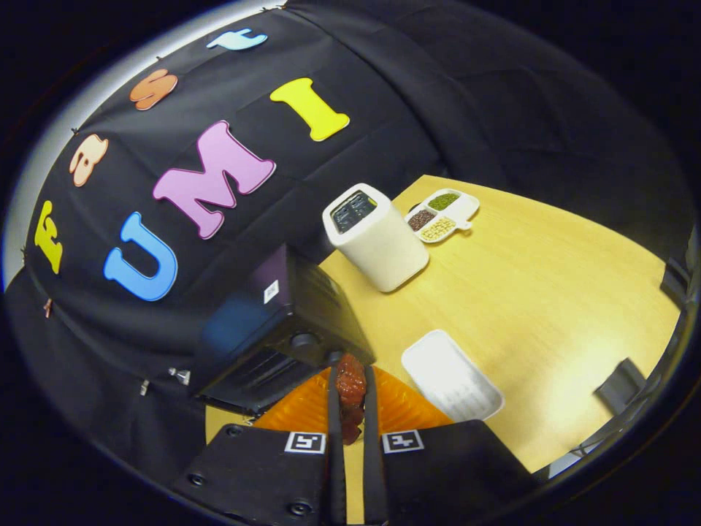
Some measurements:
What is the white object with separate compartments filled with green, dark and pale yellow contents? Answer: It is a divided dish.
Say the depth of the spot at column 374, row 237. [inches] No need to be exact. Spell it out. Answer: Fourteen inches.
Give the depth of the surface at column 258, row 212 relative to the camera. [inches] No need to be exact. Spell it out. Answer: Twenty-nine inches.
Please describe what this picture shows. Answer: A gripper with orange fingers holds a reddish-brown item above a light wooden table bearing a black oven-like appliance and several white containers, in front of a black cloth decorated with colourful letters.
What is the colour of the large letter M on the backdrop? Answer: Light purple
How far back from the lens is the black toaster oven at column 277, row 328? [inches] No need to be exact. Spell it out. Answer: Ten inches.
is the white divided dish at column 442, row 215 closer than 40 inches to the camera Answer: Yes.
